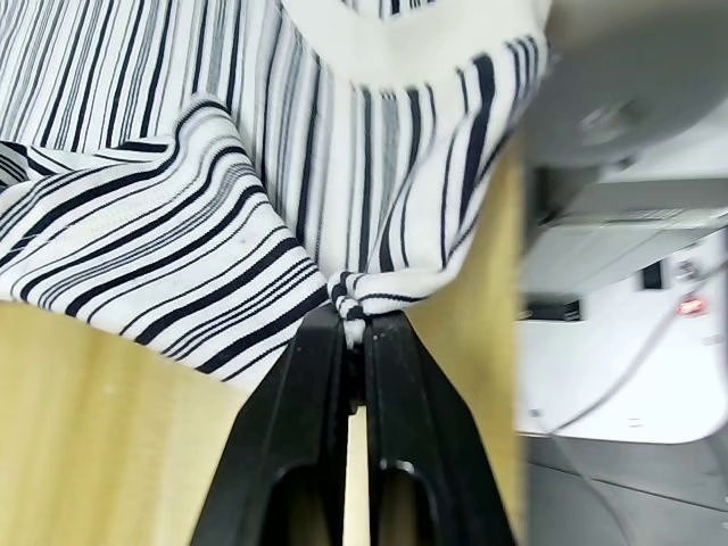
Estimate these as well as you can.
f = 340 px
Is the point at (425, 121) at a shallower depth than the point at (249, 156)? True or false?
true
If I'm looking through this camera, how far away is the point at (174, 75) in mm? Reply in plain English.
It's about 150 millimeters away.
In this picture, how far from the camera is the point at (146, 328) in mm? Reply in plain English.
123 millimeters.
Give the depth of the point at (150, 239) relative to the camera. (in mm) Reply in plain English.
The point at (150, 239) sits about 134 millimeters away.
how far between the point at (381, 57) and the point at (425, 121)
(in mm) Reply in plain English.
approx 33 millimeters
